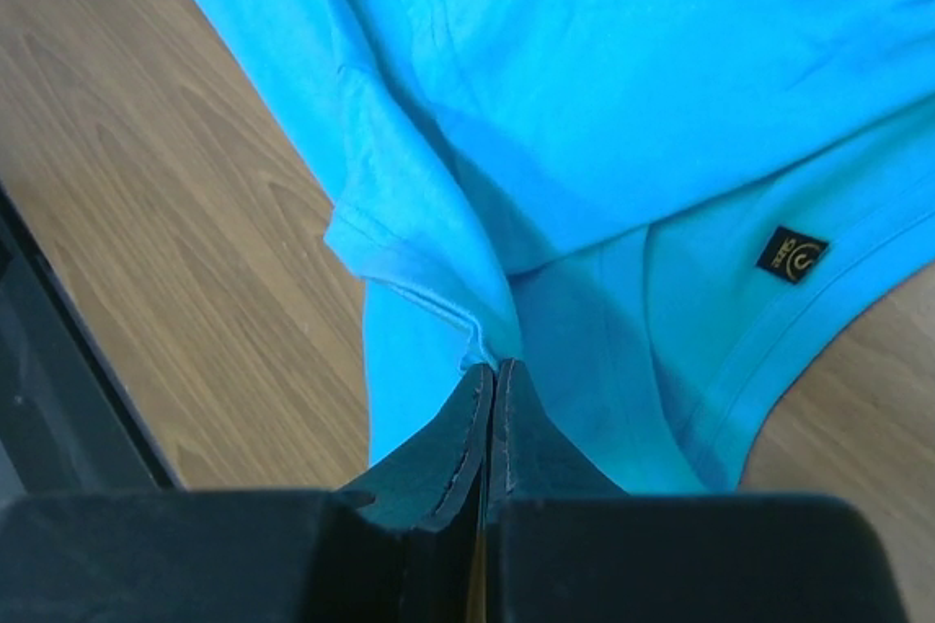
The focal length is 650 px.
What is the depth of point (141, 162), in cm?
39.8
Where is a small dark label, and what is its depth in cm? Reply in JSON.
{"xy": [792, 250], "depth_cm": 20.8}
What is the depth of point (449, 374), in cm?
26.2
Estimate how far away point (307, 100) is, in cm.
31.8
